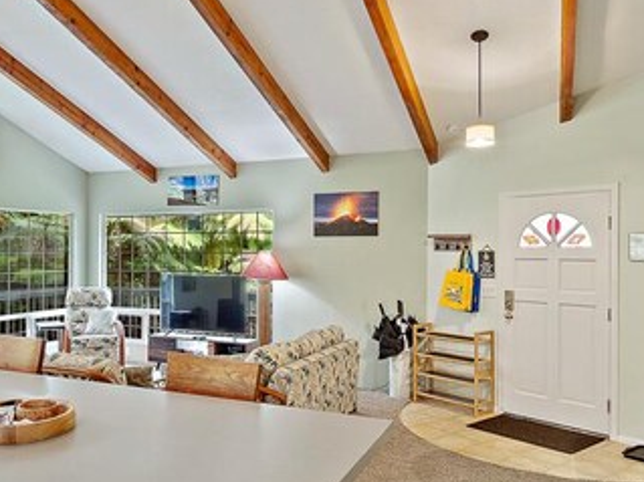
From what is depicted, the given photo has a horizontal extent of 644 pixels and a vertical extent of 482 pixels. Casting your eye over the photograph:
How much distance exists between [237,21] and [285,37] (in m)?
0.41

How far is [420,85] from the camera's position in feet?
17.9

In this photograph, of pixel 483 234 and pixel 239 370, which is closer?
pixel 239 370

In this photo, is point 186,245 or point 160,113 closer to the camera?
point 160,113

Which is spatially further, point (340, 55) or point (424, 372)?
point (424, 372)

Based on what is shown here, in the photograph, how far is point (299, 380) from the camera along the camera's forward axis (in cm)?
416

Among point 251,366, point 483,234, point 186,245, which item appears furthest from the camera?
point 186,245

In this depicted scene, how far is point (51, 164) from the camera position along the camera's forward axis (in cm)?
767

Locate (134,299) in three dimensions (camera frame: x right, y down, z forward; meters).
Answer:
(-2.61, 0.82, 8.11)

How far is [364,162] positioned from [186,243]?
8.45 feet

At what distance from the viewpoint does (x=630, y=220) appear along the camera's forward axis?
521cm

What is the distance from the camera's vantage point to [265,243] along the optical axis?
24.5 ft

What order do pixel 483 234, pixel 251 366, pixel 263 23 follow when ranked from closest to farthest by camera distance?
pixel 251 366 → pixel 263 23 → pixel 483 234

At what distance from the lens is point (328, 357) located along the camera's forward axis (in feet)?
15.7

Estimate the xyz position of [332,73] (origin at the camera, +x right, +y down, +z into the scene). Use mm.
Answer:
(59, -1436, 5341)

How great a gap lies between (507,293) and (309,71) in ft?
9.01

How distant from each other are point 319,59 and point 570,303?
300 cm

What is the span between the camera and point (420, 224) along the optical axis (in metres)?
6.76

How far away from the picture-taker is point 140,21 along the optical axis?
483cm

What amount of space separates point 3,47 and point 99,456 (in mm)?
5309

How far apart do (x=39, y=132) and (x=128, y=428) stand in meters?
6.58

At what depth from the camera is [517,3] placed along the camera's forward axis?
13.9 feet

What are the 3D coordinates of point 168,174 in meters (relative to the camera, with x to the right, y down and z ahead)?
(-2.07, -0.88, 7.93)
